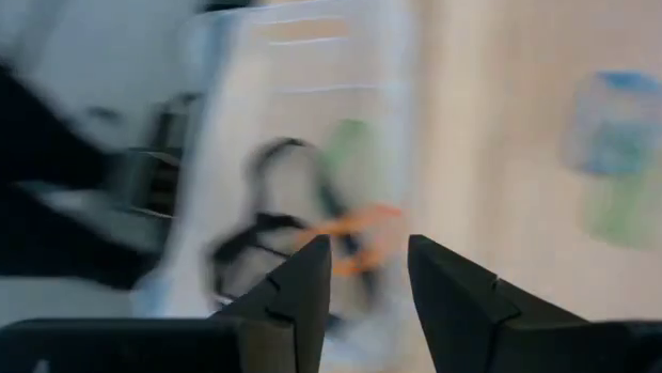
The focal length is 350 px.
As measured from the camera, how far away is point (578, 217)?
0.218 metres

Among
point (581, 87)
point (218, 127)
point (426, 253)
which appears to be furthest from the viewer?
point (218, 127)

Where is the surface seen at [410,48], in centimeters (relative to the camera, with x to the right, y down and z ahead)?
(6.3, -11.0, 27.4)

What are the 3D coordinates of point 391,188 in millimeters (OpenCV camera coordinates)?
(43, 2, 248)

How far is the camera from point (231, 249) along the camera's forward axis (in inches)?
9.95

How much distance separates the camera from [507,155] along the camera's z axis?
0.778 ft

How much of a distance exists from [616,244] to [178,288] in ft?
0.986

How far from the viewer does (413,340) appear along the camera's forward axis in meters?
0.220

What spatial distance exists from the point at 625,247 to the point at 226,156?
28.4 cm

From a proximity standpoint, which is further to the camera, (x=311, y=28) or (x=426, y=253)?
(x=311, y=28)

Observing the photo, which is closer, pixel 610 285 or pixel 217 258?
pixel 610 285

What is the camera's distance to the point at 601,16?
24.9cm

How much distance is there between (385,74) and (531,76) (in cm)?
10.6

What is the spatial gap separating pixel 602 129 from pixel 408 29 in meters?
0.158

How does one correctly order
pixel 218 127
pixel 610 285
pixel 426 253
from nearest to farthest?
pixel 426 253 → pixel 610 285 → pixel 218 127

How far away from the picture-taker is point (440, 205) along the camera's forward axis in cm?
23.8

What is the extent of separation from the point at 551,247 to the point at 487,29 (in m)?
0.169

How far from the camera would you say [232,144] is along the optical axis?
28.4 cm

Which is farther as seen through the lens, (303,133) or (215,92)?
(215,92)

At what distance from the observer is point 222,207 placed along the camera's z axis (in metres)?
0.271

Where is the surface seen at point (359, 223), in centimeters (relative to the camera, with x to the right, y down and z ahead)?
(2.0, 2.7, 24.6)

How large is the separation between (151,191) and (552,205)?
0.909ft

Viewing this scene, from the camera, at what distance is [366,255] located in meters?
0.239
